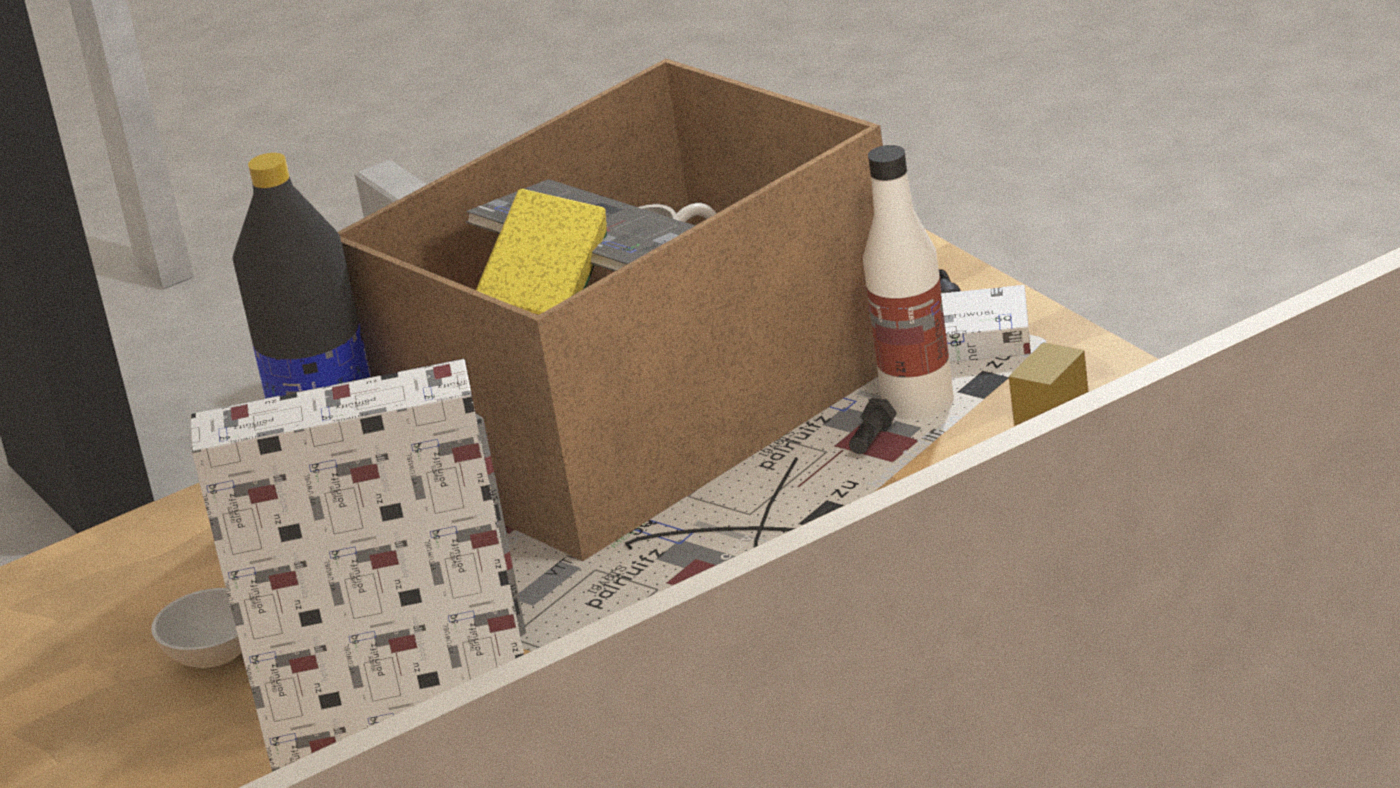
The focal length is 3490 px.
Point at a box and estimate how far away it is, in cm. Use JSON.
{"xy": [356, 550], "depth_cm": 241.5}
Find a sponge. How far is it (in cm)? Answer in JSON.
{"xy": [543, 251], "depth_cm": 277.7}
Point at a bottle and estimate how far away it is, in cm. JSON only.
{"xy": [905, 296], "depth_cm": 282.5}
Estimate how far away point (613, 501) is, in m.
2.771
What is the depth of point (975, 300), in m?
2.986
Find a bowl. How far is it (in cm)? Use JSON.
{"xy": [198, 629], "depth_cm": 274.5}
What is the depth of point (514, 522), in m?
2.818
